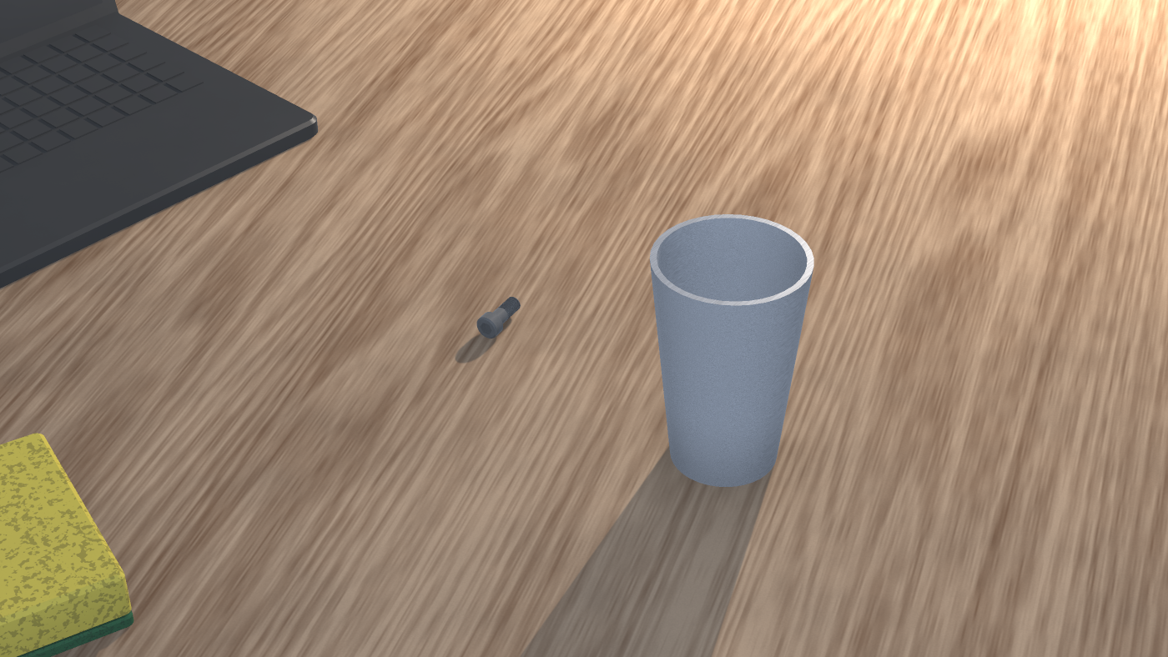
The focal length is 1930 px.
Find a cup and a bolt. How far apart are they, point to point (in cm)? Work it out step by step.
Cup: at (728, 341), depth ≈ 81.8 cm
Bolt: at (497, 318), depth ≈ 96.6 cm
Offset across the image ≈ 10.5 cm
Depth offset = 96.6 − 81.8 = 14.8 cm
Distance = √(offset across the image² + depth offset²) = √(10.5² + 14.8²) = 18.1 cm
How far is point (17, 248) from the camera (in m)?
1.02
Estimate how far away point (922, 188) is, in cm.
108.4
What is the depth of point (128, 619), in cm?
80.4
